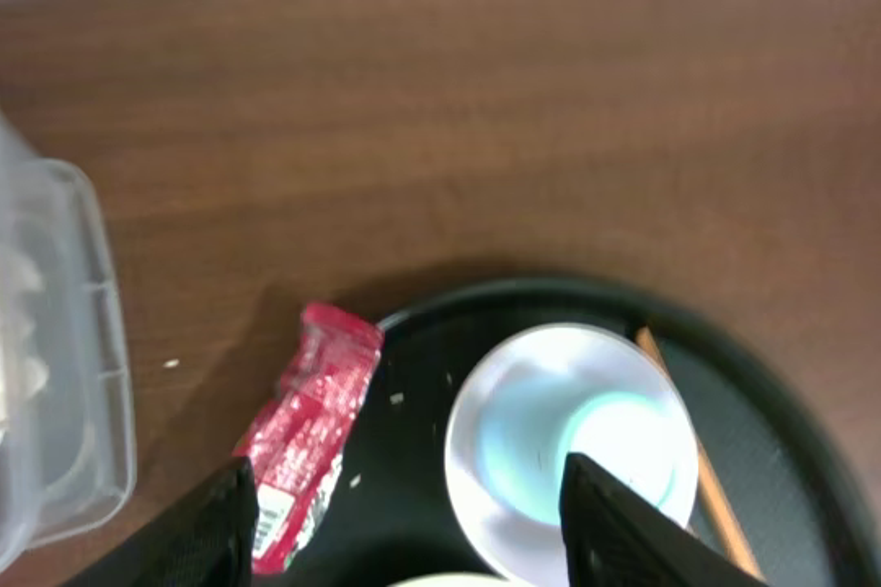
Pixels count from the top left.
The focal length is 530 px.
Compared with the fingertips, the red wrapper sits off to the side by 0.06 m left.
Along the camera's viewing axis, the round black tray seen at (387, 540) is 0.27 m out.
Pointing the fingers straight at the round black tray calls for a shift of 0.01 m left and 0.16 m down.
